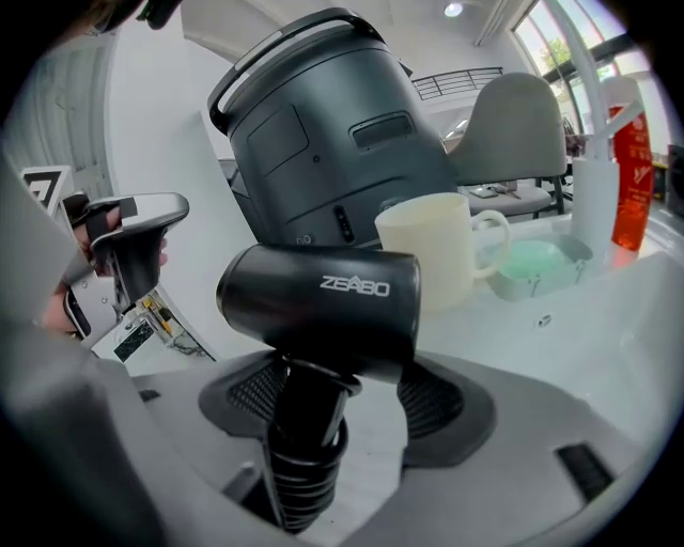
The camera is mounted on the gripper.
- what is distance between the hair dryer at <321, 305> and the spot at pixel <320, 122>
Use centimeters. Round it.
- 36 cm
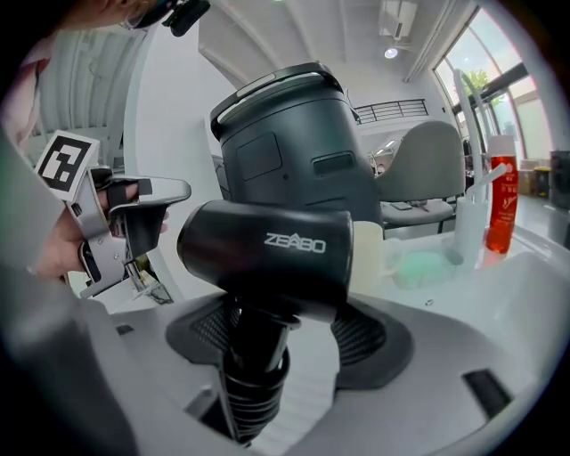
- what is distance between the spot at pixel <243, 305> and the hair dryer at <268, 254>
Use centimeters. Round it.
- 5 cm
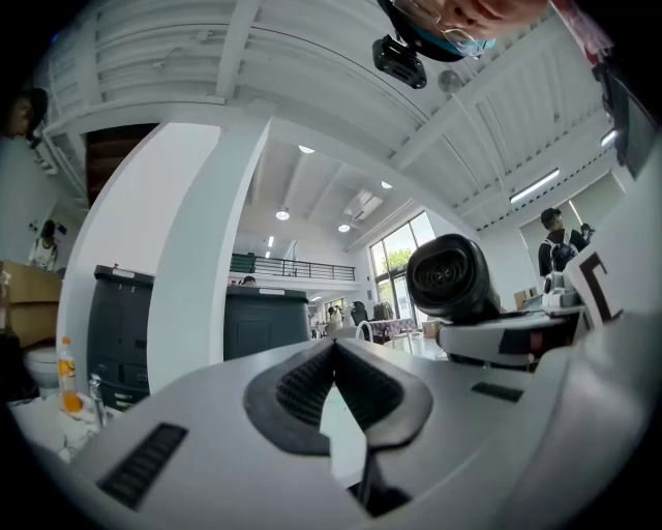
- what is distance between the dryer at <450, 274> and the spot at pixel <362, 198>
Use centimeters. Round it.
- 559 cm
